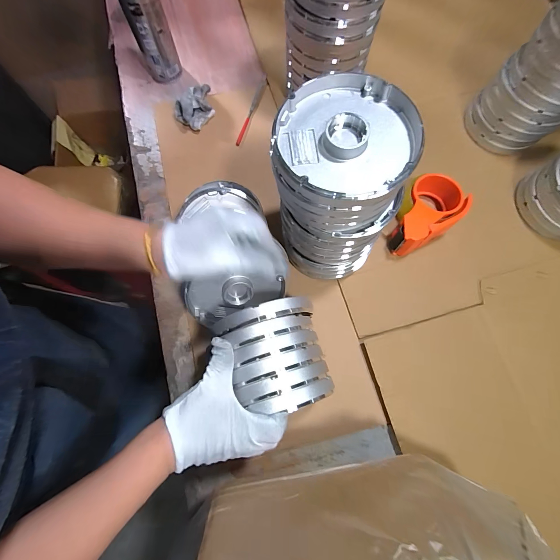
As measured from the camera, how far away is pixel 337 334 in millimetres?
445

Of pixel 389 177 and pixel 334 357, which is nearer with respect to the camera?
pixel 389 177

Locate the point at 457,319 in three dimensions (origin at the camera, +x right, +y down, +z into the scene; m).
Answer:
(0.296, 0.065, 0.474)

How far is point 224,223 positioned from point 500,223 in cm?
50.1

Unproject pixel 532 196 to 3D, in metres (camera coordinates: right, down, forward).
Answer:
(0.418, -0.138, 0.470)

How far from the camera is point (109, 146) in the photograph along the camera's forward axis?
1045mm

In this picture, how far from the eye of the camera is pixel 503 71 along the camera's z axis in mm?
465

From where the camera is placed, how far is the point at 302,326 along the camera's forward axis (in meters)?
0.340

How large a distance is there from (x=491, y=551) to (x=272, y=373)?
0.703ft

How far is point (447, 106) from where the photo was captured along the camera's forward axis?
579 millimetres

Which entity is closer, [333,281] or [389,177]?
[389,177]

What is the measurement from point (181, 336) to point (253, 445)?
0.726 feet

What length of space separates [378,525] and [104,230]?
35.3cm

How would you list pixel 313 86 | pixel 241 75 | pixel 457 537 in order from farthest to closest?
pixel 241 75 → pixel 313 86 → pixel 457 537

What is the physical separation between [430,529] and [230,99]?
2.197ft

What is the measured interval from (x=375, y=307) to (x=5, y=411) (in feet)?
1.400

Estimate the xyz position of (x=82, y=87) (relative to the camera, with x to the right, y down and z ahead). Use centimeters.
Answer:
(-65.7, -64.0, 94.6)

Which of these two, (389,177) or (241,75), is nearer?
(389,177)

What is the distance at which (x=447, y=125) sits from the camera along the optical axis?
0.587 m

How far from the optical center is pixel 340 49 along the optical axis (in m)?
0.404

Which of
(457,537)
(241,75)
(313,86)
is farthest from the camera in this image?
(241,75)

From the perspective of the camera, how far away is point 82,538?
210mm

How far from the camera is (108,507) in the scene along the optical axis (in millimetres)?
223
